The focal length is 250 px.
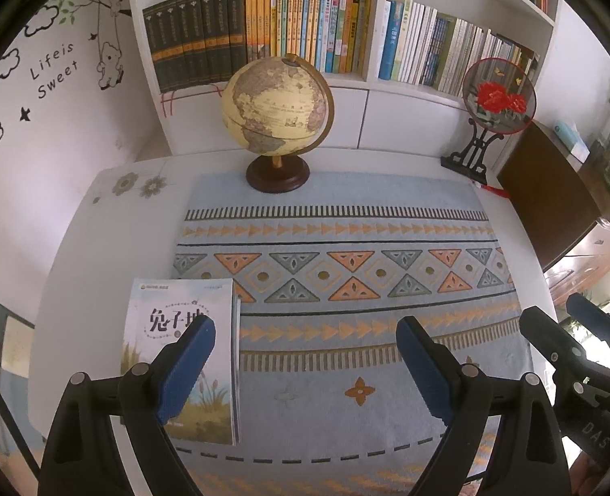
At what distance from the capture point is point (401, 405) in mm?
286

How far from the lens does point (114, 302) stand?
1.155 ft

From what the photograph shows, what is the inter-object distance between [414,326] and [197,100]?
58.5 cm

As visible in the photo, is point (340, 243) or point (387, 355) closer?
point (387, 355)

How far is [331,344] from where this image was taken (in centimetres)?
33.9

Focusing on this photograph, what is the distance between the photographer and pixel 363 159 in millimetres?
565

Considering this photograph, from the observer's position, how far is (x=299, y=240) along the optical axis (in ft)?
1.42

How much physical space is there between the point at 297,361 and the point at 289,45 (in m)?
0.60

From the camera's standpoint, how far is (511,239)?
0.45 m

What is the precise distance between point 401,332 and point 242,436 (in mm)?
299

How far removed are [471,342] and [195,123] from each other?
73.2 cm

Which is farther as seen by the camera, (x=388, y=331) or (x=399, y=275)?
(x=399, y=275)

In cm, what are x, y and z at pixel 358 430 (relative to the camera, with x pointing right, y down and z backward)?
(7.4, 25.2, -26.9)

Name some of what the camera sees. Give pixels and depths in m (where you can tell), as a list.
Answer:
- patterned mat [346,304]: 0.374 m
- black stand [473,155]: 0.521 m
- globe [277,113]: 0.328 m
- dark wooden cabinet [548,198]

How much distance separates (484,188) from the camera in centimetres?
54.4

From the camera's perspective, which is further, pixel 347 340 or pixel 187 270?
pixel 187 270

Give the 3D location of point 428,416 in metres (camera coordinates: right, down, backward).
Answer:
(0.185, 0.252, -0.272)

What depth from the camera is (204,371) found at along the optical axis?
0.837 ft
